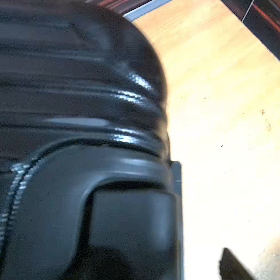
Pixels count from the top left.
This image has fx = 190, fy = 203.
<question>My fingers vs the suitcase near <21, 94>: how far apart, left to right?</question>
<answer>63 millimetres to the left</answer>
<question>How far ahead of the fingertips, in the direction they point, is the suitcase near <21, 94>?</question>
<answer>33 millimetres</answer>
